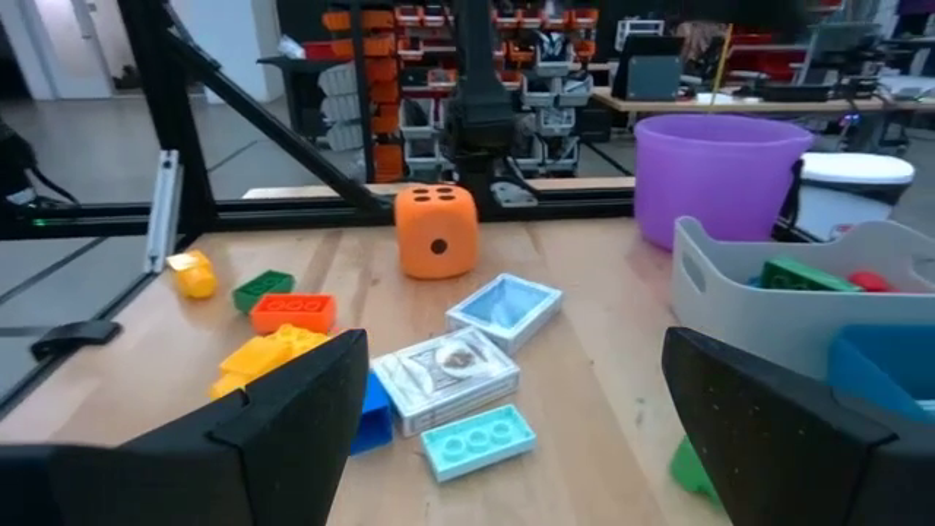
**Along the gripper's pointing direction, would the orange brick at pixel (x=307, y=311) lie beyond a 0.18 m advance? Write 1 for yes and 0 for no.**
1

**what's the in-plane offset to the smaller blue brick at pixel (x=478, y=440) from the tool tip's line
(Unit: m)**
0.006 m to the left, 0.149 m down.

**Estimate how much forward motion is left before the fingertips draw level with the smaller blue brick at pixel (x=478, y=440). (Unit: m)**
0.140 m.

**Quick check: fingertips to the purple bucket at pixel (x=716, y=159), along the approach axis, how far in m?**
0.379 m.

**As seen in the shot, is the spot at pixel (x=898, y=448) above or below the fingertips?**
Below.

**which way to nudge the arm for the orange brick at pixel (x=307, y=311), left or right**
Left.

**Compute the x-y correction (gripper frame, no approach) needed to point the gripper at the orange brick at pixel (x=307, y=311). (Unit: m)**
0.150 m to the left, 0.124 m down.

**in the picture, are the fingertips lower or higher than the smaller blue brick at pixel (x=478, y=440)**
Higher.

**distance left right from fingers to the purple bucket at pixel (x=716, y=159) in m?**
0.233 m to the right.

